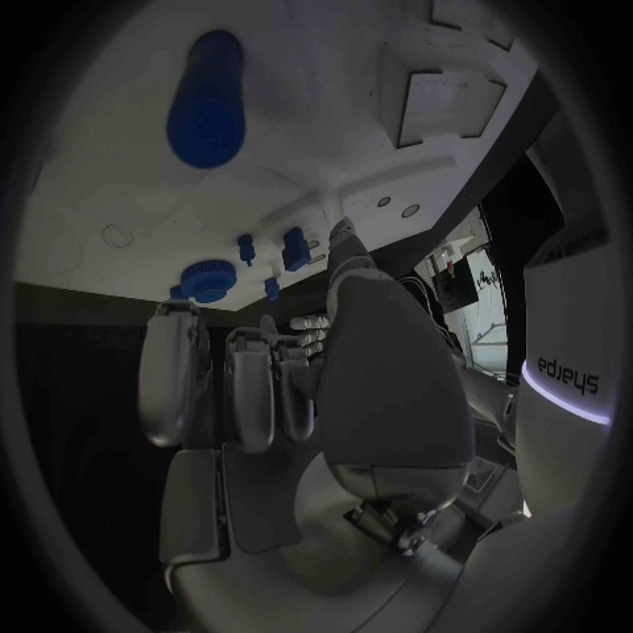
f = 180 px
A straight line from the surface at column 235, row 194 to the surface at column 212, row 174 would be 21 mm long.
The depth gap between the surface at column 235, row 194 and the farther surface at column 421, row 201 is 57 mm.
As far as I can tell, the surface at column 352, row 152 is 93 mm from the camera.
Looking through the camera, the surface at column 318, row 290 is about 413 mm away.
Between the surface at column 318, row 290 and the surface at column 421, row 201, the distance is 284 mm.
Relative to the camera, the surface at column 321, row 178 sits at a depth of 108 mm.
